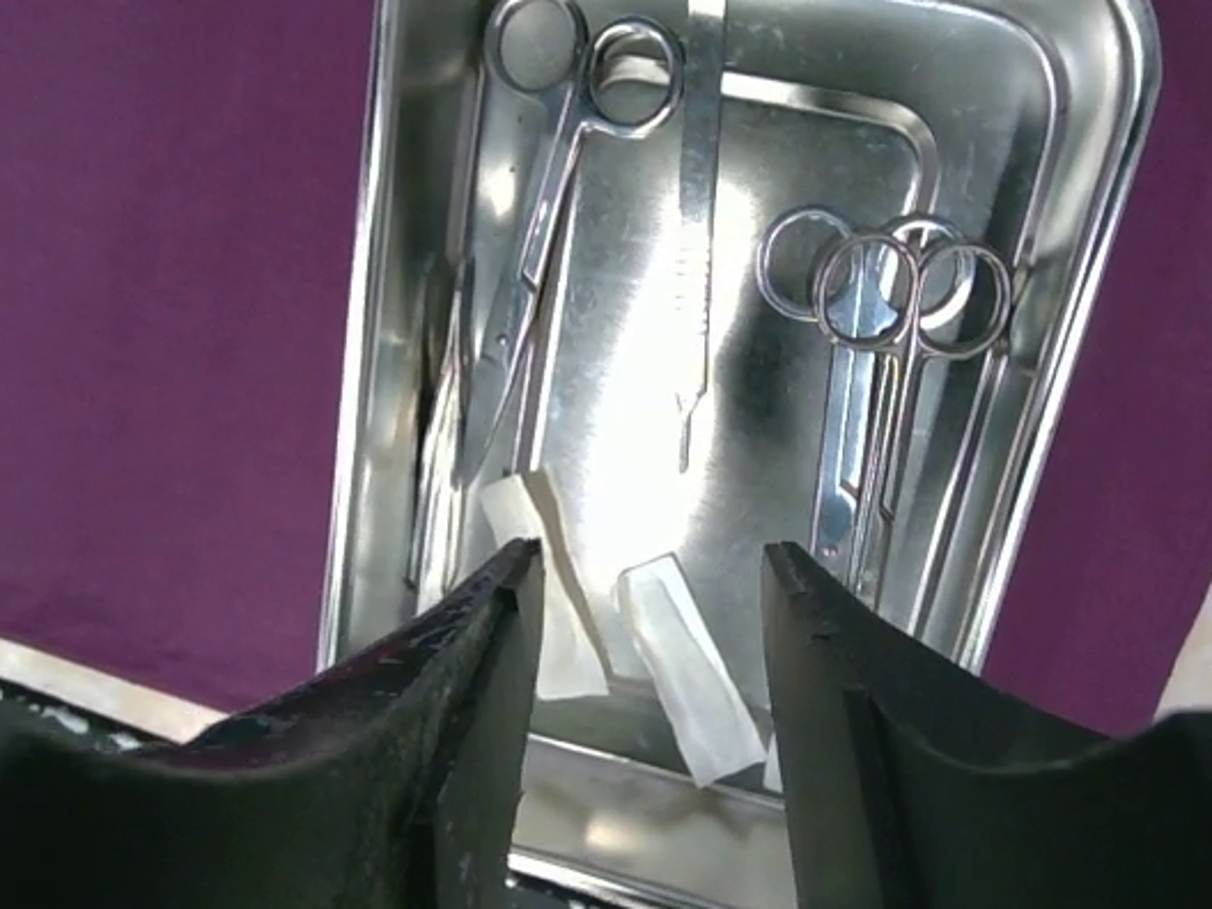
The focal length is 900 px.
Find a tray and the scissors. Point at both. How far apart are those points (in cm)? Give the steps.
Tray: pixel (944, 58), depth ≈ 21.3 cm
Scissors: pixel (568, 97), depth ≈ 23.0 cm
Gap in the image plane ≈ 9.2 cm
Depth gap = 23.0 − 21.3 = 1.7 cm
Distance = √(gap in the image plane² + depth gap²) = √(9.2² + 1.7²) = 9.4 cm
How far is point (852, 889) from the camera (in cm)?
7.5
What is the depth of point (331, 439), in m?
0.265
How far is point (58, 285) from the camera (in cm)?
26.8
